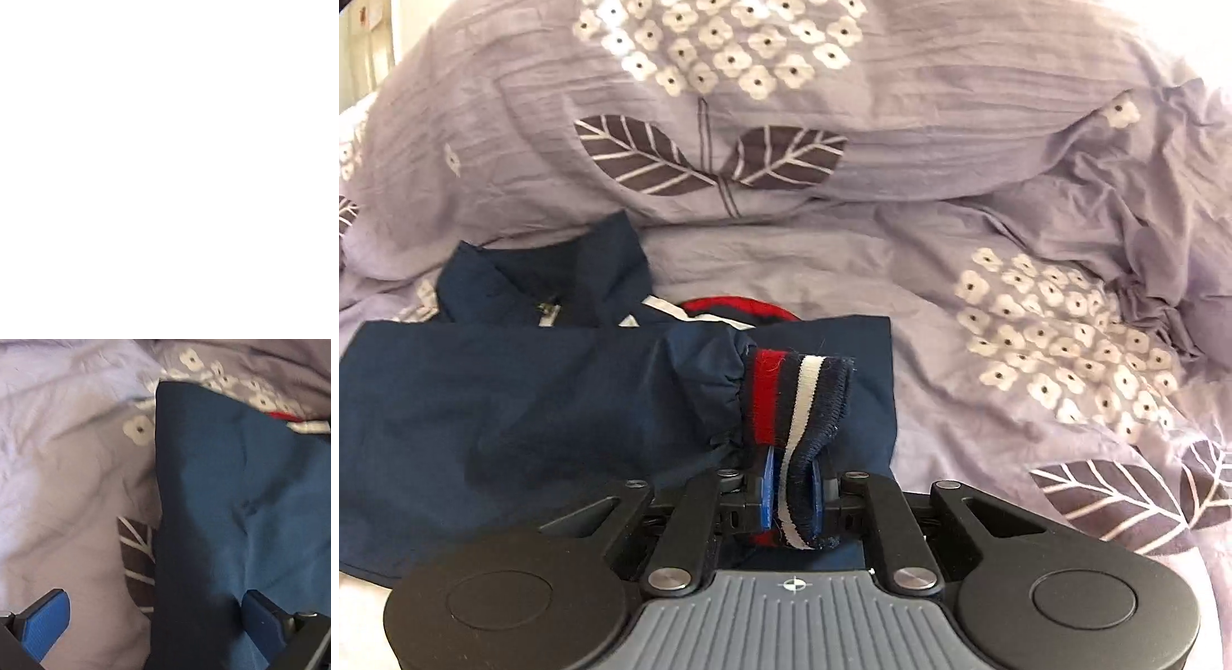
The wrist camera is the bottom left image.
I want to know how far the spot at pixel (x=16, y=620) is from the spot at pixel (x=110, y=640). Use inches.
About 2.5 inches apart.
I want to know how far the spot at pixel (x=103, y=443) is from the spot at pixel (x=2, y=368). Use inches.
About 3.4 inches apart.
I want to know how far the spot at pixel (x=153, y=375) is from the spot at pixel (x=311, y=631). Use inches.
About 8.4 inches apart.
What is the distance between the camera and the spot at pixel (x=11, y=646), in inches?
It's roughly 3.1 inches from the lens.
